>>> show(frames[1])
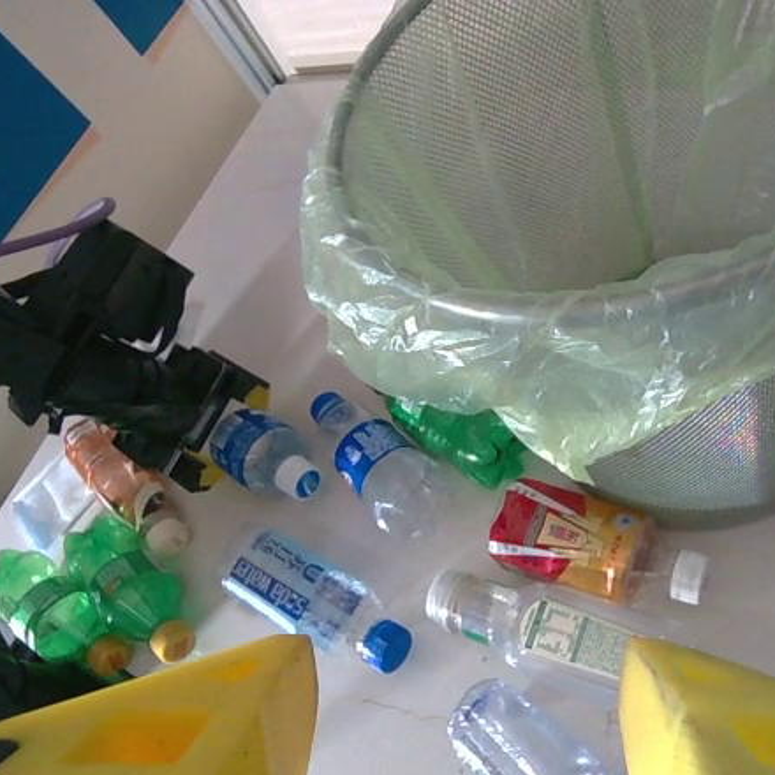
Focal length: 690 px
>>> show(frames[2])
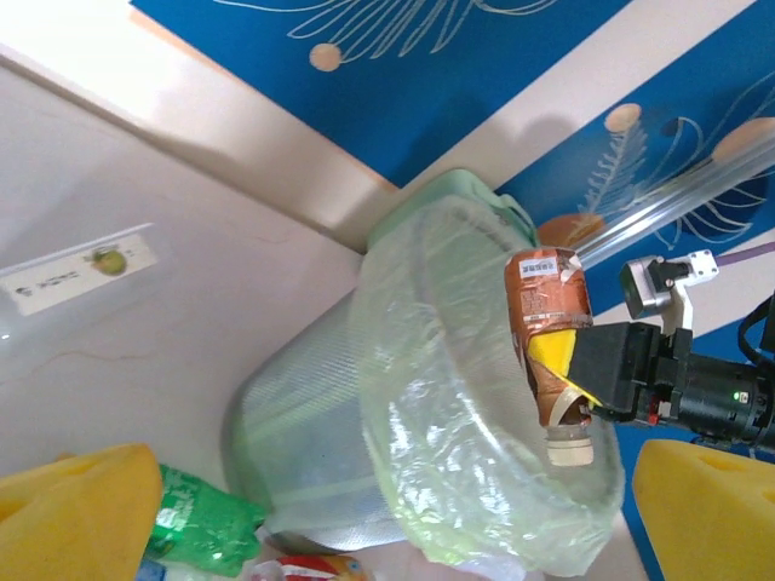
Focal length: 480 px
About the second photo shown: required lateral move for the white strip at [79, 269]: Left.
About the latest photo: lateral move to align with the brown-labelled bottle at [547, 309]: Right: 11.6 cm.
